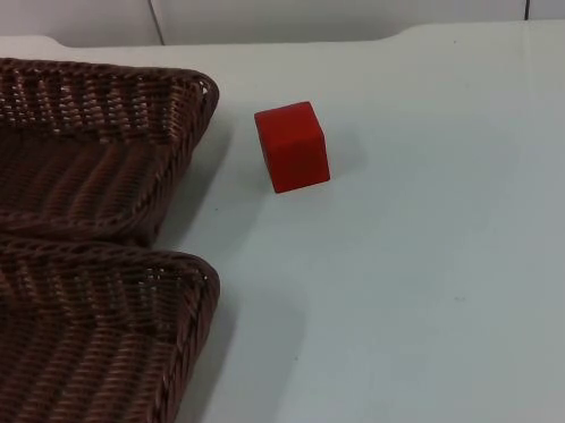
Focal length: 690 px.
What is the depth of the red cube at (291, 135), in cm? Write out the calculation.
True size: about 6.7 cm
Edge pixels: (284, 107), (304, 186)
Apparent size = sqrt((304 - 284)^2 + (186 - 107)^2) = 81 px
Depth = focal length * true size / apparent size = 690 * 6.7 / 81 = 57.1 cm
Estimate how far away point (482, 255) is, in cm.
51.9
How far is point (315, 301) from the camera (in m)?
0.503
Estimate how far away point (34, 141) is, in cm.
63.4
